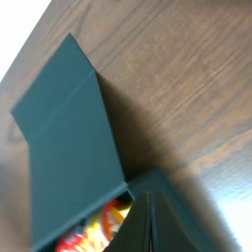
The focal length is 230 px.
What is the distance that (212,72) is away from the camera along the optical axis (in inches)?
10.01

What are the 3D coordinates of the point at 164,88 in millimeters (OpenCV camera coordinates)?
(49, -48, 287)

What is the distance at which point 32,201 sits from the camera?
14.35 inches

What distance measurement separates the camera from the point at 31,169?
1.318 feet

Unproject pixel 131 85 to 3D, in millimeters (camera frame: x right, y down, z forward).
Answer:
(8, -55, 312)

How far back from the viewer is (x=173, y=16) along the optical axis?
271 millimetres

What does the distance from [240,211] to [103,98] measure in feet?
0.77

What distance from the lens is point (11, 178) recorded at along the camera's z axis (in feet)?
1.57

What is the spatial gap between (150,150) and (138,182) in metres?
0.07

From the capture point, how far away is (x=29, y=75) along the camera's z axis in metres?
0.42

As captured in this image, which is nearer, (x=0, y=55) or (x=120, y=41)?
(x=120, y=41)

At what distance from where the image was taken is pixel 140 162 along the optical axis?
317 mm

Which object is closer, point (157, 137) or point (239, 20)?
point (239, 20)

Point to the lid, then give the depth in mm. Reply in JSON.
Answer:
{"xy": [69, 146], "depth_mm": 332}

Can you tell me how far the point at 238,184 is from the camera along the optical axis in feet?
0.82

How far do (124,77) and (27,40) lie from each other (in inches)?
8.30

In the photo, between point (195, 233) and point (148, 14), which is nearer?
point (195, 233)

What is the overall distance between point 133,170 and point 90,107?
0.11 meters
